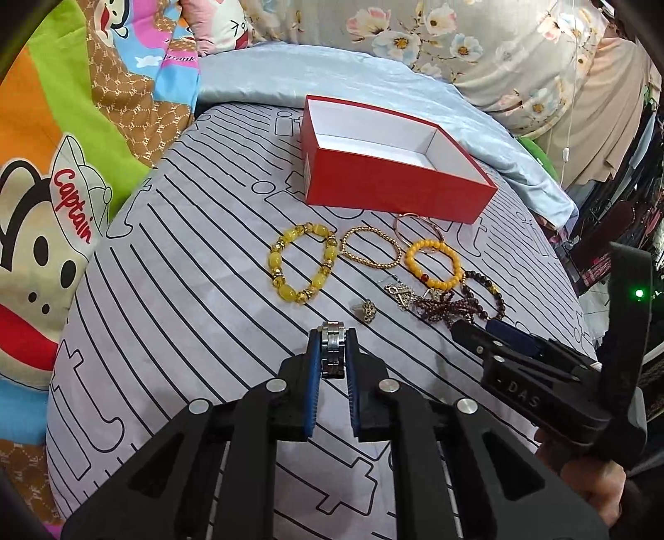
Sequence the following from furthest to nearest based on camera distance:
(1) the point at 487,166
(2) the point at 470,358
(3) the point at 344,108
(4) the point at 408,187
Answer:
(1) the point at 487,166
(3) the point at 344,108
(4) the point at 408,187
(2) the point at 470,358

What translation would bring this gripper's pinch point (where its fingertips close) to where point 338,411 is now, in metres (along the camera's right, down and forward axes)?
(0.005, 0.058, 0.018)

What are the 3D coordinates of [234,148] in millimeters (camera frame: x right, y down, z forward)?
(-128, -160, 291)

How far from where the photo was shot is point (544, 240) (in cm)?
35.5

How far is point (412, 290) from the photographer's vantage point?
0.723ft

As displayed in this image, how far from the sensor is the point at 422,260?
9.72 inches

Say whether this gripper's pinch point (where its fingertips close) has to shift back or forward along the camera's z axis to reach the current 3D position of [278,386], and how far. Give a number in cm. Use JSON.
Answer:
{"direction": "back", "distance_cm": 5.5}

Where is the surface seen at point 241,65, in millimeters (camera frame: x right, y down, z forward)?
(-241, -546, 486)

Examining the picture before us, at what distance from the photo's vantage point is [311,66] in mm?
576

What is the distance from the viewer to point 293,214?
0.241 m

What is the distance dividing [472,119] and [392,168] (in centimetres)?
76.0

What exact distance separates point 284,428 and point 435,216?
0.287m

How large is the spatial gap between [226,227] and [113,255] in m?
0.114

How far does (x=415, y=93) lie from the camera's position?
0.663 metres

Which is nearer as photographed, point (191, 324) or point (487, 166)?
point (191, 324)

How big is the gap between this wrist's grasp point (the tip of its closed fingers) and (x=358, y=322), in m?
0.065

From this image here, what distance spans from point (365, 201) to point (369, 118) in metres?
0.186

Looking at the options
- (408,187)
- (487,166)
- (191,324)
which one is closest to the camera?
(191,324)

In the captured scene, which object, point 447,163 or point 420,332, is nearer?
point 420,332

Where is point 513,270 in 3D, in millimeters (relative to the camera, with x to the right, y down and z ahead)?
(240, 0, 277)

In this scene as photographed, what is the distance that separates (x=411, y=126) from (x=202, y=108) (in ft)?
1.268

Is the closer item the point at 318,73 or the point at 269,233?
the point at 269,233

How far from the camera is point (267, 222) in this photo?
0.228m

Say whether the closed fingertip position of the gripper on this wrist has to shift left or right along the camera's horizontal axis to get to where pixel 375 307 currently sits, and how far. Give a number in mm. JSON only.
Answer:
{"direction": "right", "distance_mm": 35}

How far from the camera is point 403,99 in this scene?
537 millimetres

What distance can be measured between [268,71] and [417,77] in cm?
75.1

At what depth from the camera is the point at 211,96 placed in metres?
0.356
